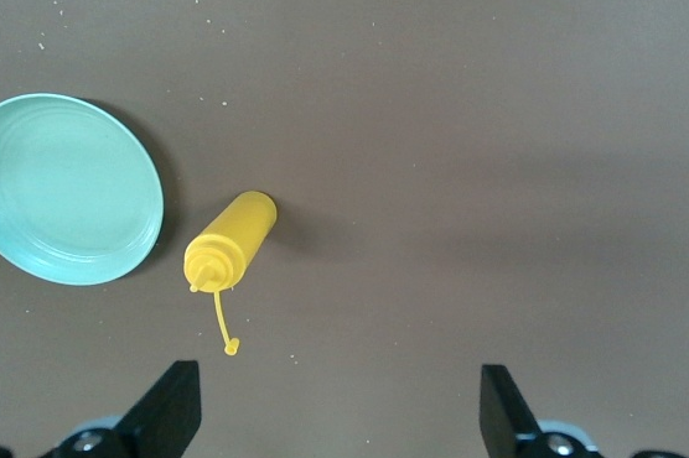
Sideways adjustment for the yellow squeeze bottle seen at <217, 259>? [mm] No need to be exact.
left: 108

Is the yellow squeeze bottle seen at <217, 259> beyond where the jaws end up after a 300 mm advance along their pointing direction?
no

